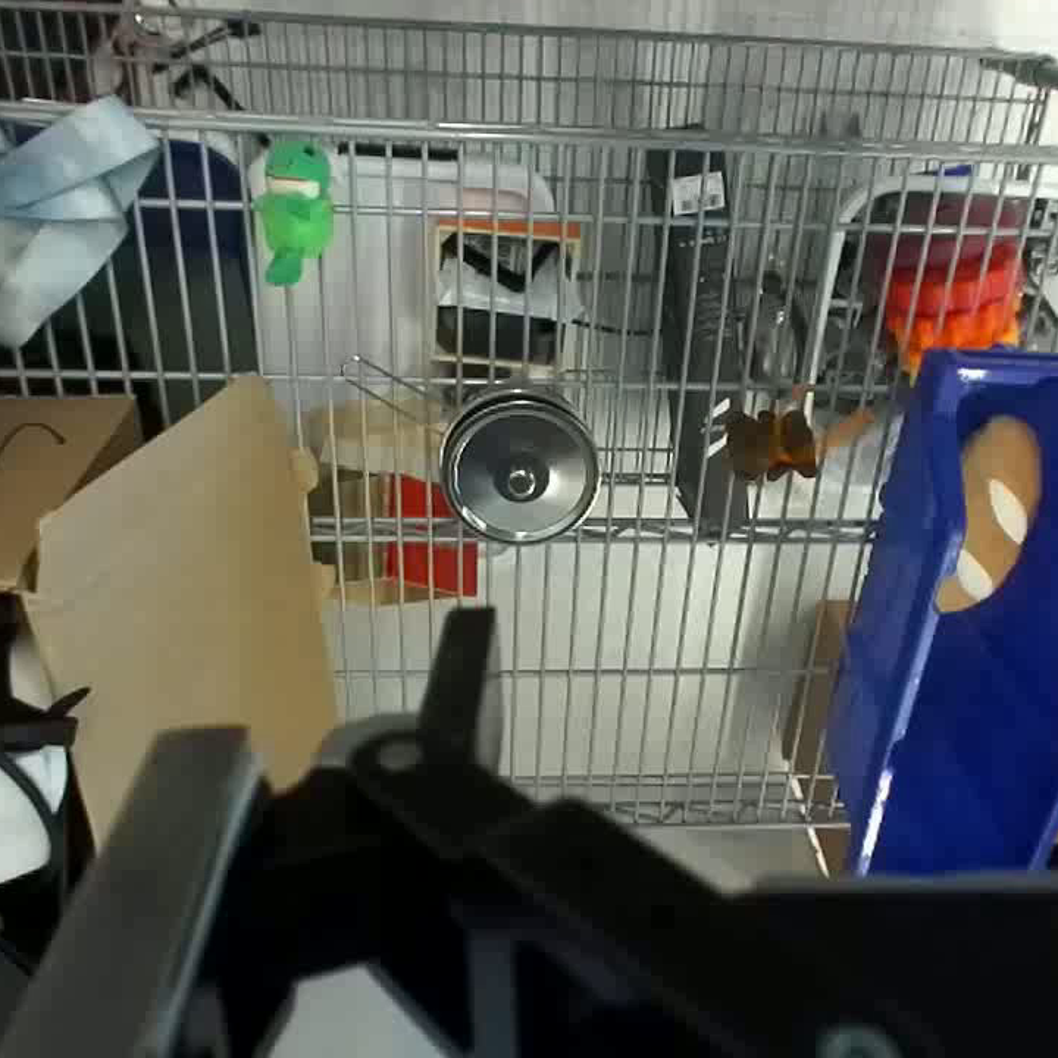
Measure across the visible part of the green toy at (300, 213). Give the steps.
Actual size ≈ 4.1 cm
Edges: (256, 213), (334, 213)
Size in the image = 334 − 256 = 78 px
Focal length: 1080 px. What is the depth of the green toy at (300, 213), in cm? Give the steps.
Depth = focal length × actual size / size in the image = 1080 × 4.1 / 78 = 56.8 cm
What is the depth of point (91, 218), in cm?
57.8
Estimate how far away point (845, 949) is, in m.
0.09
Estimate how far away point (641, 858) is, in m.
0.09
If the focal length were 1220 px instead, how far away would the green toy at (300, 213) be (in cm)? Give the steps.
Depth = focal length × actual size / size in the image = 1220 × 4.1 / 78 = 64.1 cm
